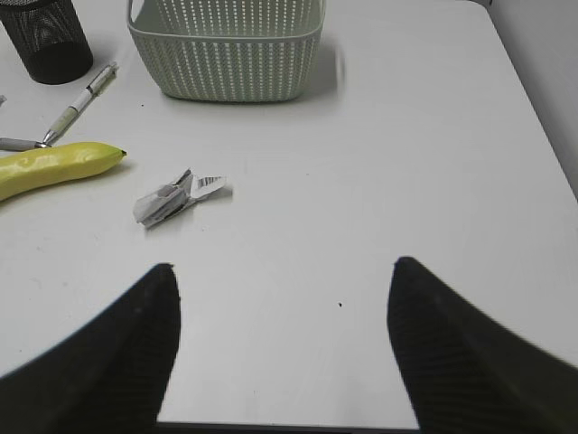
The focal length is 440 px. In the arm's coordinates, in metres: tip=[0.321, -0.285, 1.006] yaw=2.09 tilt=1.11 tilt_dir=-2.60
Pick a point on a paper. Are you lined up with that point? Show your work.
Paper: pixel (172, 200)
Spot straight below the gripper: below the picture
Error right in the picture ~ -0.105 m
Error up in the picture ~ 0.196 m
Picture right, in the arm's axes = (cos(yaw), sin(yaw)) = (cos(2.09), sin(2.09)) = (-0.496, 0.868)
Picture up, in the arm's axes = (-sin(yaw), cos(yaw)) = (-0.868, -0.496)
Move = error right * picture right + error up * picture up = -0.105 * (-0.496, 0.868) + 0.196 * (-0.868, -0.496) = (-0.118, -0.188) m
Target = tip + move = (0.321, -0.285) + (-0.118, -0.188) = (0.203, -0.473) m
Length of the move = sqrt((-0.118)**2 + (-0.188)**2) = 0.222 m
Lined up (within 0.02 m)? 0.222 >= 0.02, so no
